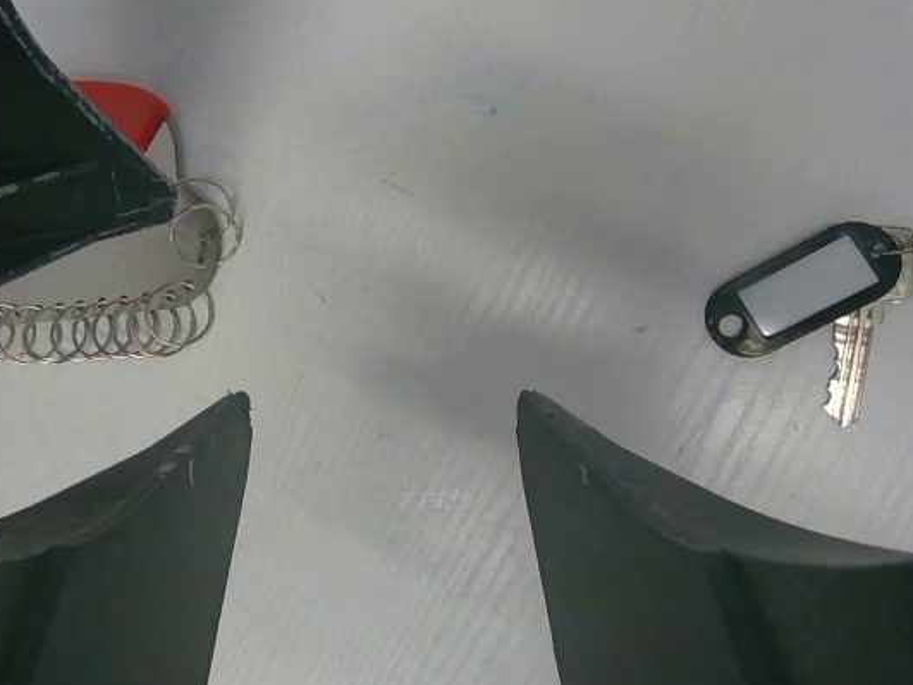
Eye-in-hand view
Would the curved red plastic segment be left of centre in a horizontally flipped copy of this image?
no
Suppose the black-tagged key at pixel (843, 267) is to be moved into the curved red plastic segment's column of the photo. Is the needed shift toward the left?
yes
Seen from the wrist camera, should the robot steer its gripper right or left to retreat from the black-tagged key at pixel (843, 267)?
left
Suppose a haze effect is added that grows stronger toward the bottom of the picture; which of the curved red plastic segment or the black-tagged key at pixel (843, 267) looks hazier?
the black-tagged key
